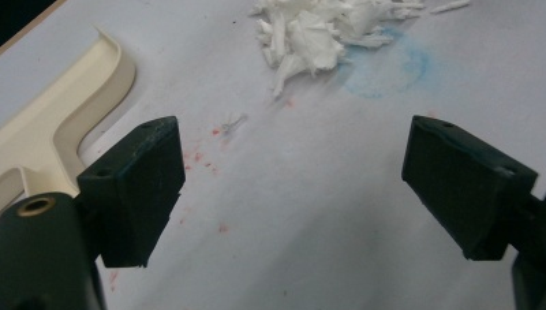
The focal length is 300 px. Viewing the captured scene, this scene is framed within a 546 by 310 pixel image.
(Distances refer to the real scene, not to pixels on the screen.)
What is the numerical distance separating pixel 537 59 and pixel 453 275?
104mm

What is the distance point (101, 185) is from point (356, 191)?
0.097 meters

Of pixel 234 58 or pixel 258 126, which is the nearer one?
pixel 258 126

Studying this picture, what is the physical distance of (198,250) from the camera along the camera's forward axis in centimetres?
14.1

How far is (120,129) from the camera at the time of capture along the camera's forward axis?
0.204 m

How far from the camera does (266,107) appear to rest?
16.9 centimetres

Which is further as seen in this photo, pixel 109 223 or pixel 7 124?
pixel 7 124

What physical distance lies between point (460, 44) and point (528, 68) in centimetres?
3.1

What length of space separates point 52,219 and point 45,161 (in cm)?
18.5

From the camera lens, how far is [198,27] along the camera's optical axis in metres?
0.233

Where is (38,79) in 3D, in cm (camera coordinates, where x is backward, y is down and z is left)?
(-28.3, -7.1, 22.2)

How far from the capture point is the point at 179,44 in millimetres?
230

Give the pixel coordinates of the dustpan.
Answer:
[51, 126]

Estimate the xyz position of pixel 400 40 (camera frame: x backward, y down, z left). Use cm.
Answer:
(-16.0, -6.3, -7.0)

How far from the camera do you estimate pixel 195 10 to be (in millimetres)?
248

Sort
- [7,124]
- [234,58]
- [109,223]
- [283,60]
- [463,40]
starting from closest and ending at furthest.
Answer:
1. [109,223]
2. [463,40]
3. [283,60]
4. [234,58]
5. [7,124]

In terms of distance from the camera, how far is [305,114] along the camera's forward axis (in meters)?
0.158

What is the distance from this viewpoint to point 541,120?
116mm
